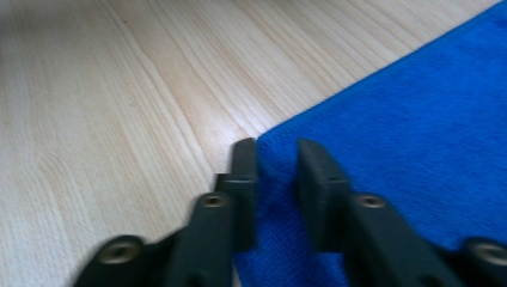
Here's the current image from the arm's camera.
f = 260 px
[request] I'd like the distance from the camera to pixel (223, 141). Use centimetres. Digits only.
[reply] 12.3
[request] If you stretched a string from pixel (74, 104) straight to the blue cloth near (420, 133), how long would it be (centimetres)? Digits only.
[reply] 17.4
[request] What's the distance from my viewpoint to the blue cloth near (420, 133) (centimetres)? Digits only.
[reply] 12.6
[request] From the camera, how far is pixel (292, 191) (centimetres)? Digits only.
[reply] 9.5
[request] Estimate the camera's range to pixel (166, 206). Use centimetres. Digits only.
[reply] 10.9
[request] Camera-to-pixel (74, 104) range (centimetres)? Digits only.
[reply] 13.2
[request] Can you tell if pixel (426, 59) is more than 7.7cm away from the camera?
[reply] yes
[request] What's the distance from my viewpoint to pixel (502, 166) (centimetres)? Digits only.
[reply] 11.8
